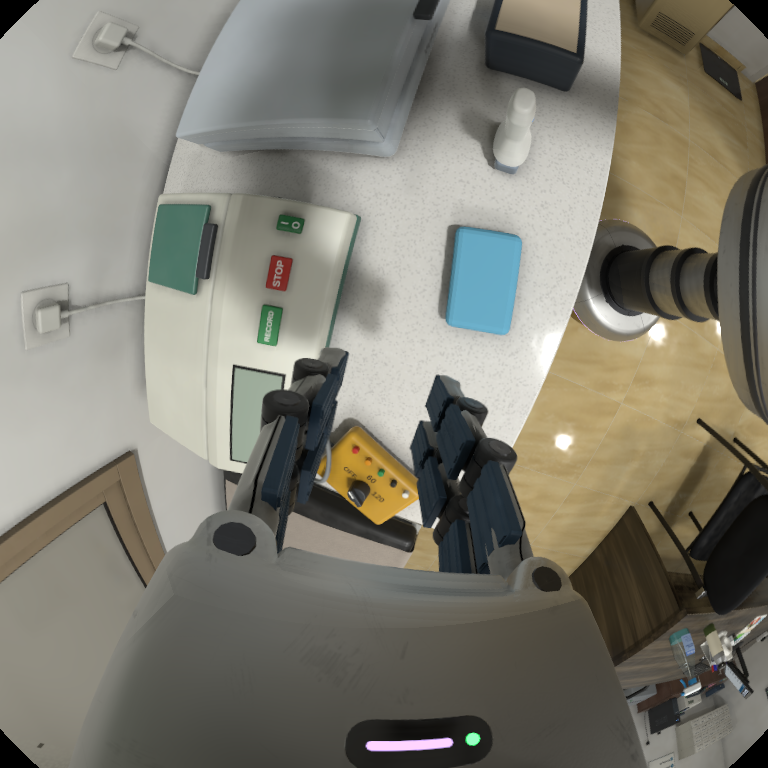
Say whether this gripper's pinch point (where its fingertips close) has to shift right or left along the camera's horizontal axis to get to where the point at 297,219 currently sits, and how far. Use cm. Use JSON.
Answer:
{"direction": "left", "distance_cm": 8.1}

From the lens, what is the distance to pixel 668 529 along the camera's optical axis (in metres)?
0.94

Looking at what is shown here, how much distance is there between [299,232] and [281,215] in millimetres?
25

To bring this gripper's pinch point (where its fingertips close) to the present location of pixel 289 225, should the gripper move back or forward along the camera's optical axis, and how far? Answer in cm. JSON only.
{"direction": "forward", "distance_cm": 11.1}

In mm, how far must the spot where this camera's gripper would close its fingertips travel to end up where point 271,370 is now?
217

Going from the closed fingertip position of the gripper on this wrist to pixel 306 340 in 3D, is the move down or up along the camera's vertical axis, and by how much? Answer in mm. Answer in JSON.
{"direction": "up", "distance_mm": 63}

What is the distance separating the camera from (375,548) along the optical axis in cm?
72.3

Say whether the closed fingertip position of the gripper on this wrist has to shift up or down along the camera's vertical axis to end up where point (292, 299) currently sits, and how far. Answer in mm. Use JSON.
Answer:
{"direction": "up", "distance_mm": 103}

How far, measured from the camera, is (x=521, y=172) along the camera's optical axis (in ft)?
0.81

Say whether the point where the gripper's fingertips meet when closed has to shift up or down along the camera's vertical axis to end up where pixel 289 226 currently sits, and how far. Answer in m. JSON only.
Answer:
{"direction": "up", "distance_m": 0.167}

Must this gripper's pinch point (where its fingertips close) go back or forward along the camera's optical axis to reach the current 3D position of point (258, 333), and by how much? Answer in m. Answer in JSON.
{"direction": "forward", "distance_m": 0.153}

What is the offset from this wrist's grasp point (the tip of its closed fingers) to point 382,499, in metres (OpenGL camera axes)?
(0.000, -0.126, -0.222)

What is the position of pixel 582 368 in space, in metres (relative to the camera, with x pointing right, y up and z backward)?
(0.817, 0.064, -1.101)

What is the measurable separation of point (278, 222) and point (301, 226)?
23 millimetres

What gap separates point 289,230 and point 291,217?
1.3 cm

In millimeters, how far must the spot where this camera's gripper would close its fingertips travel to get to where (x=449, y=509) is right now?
55

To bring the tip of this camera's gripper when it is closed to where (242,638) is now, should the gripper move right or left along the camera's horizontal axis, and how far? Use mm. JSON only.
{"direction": "left", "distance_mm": 17}

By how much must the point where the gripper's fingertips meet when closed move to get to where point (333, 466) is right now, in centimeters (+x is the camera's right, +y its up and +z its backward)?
(-6.1, -8.4, -22.6)

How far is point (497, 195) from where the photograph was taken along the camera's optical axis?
0.26 m

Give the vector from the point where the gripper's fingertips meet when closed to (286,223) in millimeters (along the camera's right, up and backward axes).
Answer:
(-91, 169, -109)
